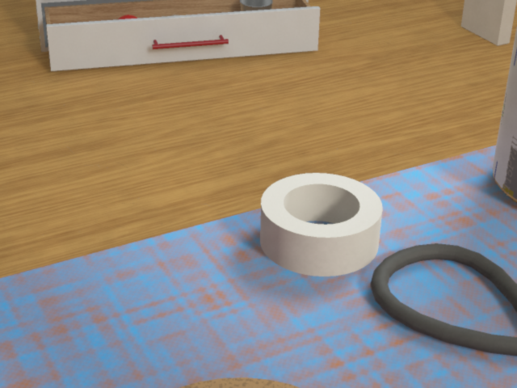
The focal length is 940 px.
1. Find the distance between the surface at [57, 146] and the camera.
The depth is 1.743 metres.
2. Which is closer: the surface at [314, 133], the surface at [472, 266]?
The surface at [472, 266] sits closer.
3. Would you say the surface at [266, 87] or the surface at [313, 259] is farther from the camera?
Probably the surface at [266, 87].
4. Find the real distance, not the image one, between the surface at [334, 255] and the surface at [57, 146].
Estimated: 1.429 metres.
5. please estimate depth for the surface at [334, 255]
The surface at [334, 255] sits about 0.377 metres away.
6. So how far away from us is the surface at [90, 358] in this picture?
It's about 0.336 metres away.
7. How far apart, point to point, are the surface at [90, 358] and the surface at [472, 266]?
0.158 metres or so.
